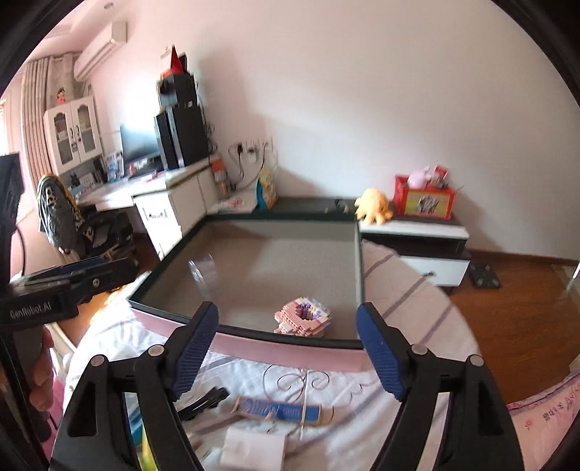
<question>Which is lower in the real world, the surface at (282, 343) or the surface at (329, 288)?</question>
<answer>the surface at (329, 288)</answer>
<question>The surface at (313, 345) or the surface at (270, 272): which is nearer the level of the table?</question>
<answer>the surface at (270, 272)</answer>
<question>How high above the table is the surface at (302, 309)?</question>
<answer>2.5cm</answer>
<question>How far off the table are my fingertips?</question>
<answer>11.4cm</answer>
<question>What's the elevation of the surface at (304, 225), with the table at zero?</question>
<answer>2.9cm</answer>
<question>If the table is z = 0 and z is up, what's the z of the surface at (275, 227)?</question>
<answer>2.4cm</answer>
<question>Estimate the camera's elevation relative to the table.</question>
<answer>21.7cm</answer>
